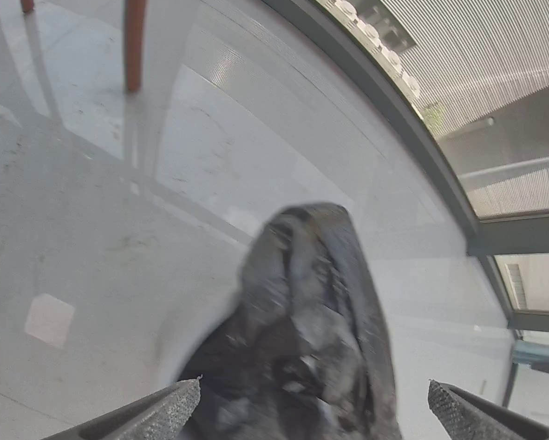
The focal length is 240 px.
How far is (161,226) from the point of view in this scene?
348mm

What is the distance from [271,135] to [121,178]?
274 mm

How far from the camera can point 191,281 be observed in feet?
1.160

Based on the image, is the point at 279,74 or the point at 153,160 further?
the point at 279,74

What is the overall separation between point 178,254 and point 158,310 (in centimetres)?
8.9

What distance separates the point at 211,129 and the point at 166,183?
12.1 centimetres

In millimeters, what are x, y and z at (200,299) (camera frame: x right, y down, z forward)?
(-117, 118, 354)

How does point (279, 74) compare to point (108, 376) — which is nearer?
point (108, 376)

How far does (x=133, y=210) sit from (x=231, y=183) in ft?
0.530

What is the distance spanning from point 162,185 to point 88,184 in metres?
0.110

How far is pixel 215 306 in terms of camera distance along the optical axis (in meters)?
0.364

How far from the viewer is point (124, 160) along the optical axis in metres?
0.337

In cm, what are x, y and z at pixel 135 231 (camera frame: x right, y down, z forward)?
(-20.0, 1.0, 32.9)

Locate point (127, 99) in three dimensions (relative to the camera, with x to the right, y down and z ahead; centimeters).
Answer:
(-23.6, -19.9, 35.0)

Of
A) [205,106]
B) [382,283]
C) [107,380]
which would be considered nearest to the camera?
[107,380]

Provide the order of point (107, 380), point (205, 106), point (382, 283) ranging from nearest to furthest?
1. point (107, 380)
2. point (205, 106)
3. point (382, 283)

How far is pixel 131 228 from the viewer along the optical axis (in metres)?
0.327

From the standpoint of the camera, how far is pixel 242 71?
0.462 m

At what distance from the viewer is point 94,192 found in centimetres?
31.0

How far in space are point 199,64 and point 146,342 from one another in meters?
0.476

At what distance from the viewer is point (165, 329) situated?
0.321 metres

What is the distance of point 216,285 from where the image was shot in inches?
14.61
